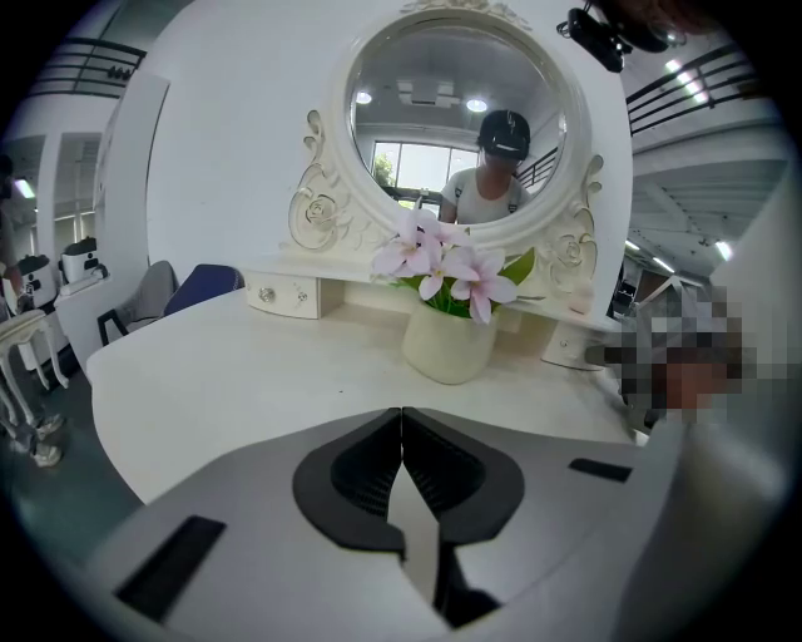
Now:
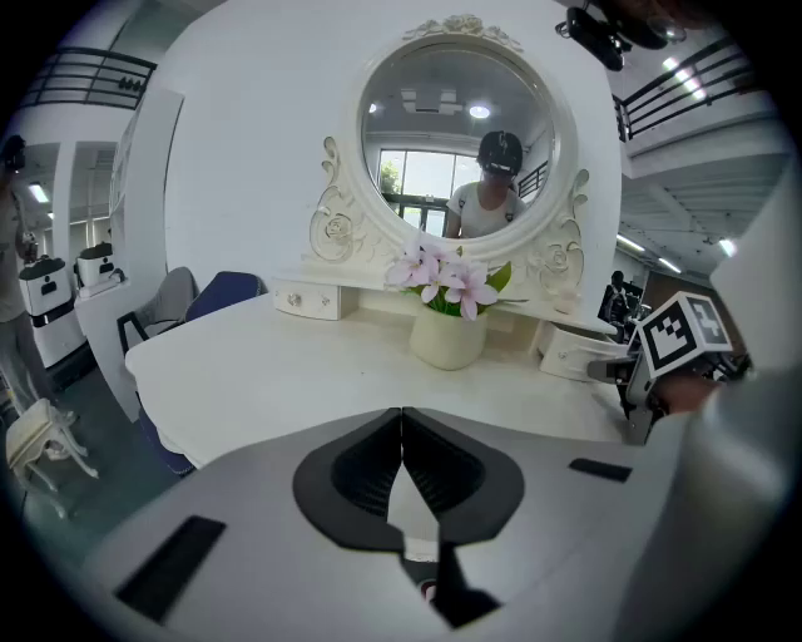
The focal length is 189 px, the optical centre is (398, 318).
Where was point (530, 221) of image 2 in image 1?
[540, 208]
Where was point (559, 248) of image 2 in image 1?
[572, 240]
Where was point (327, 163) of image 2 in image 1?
[310, 139]
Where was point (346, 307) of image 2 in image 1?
[328, 304]
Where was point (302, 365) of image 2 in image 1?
[267, 378]
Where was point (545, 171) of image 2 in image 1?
[555, 158]
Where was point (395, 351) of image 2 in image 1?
[384, 359]
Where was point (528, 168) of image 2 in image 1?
[535, 154]
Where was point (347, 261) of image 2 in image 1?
[330, 249]
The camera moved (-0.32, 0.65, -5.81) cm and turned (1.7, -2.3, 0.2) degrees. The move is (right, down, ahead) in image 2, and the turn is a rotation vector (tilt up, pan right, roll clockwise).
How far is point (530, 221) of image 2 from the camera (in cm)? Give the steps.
In image 1: (540, 208)
Lens distortion: too large to triangulate
Depth ≈ 32.0 cm
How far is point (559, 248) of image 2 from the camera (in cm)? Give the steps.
In image 1: (572, 240)
Lens distortion: too large to triangulate
Depth ≈ 32.1 cm
